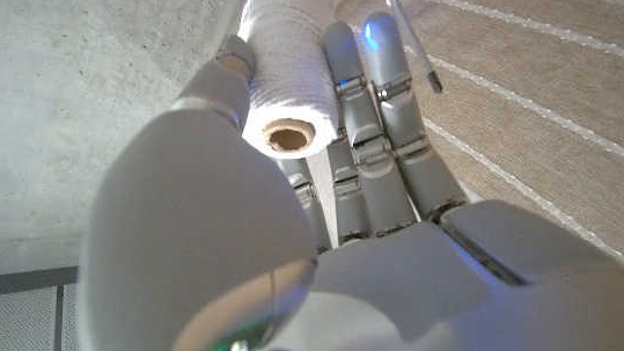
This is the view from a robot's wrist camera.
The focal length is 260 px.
- Euclidean distance the point at (291, 31) to the spool at (285, 53): 1.3cm
- Euclidean distance the point at (203, 87) to the point at (372, 7): 75.2cm
- Euclidean distance the point at (154, 94) to the point at (520, 15): 103.5cm
